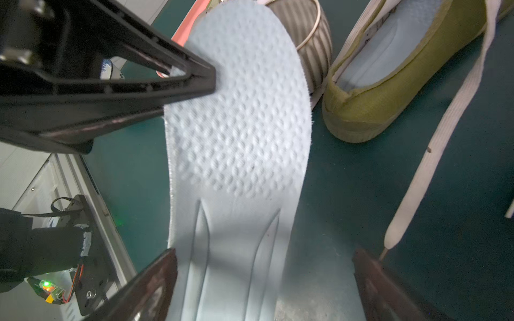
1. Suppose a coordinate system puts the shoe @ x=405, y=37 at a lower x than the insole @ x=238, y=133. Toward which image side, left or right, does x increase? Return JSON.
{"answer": "left"}
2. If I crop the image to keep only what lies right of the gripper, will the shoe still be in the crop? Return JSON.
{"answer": "yes"}
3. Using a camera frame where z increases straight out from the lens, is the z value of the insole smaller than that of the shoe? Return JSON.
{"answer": "yes"}
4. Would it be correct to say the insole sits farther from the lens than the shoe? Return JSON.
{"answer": "no"}
